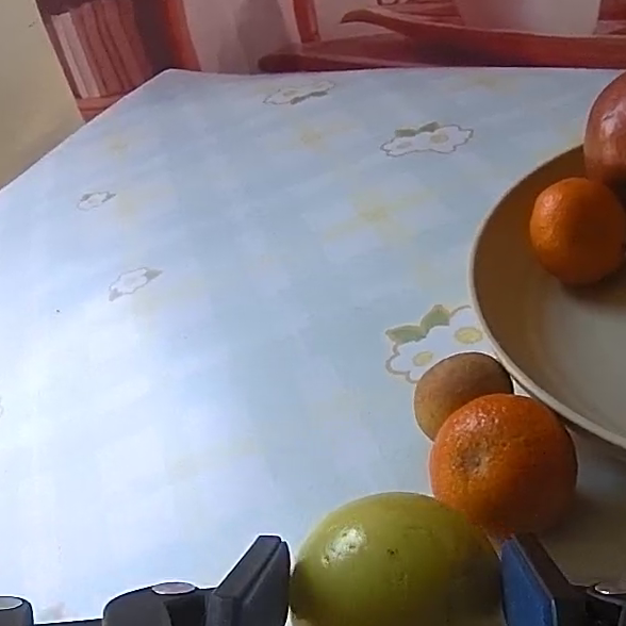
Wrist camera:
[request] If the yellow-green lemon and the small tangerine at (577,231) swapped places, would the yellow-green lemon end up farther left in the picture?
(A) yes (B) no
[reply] (B) no
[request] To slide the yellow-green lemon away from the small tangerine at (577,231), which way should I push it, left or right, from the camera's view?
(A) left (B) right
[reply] (A) left
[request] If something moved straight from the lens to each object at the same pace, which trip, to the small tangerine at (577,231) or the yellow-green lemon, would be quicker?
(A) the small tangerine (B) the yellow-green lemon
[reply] (B) the yellow-green lemon
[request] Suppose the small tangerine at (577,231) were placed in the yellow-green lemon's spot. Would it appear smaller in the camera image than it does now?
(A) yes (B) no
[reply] (B) no
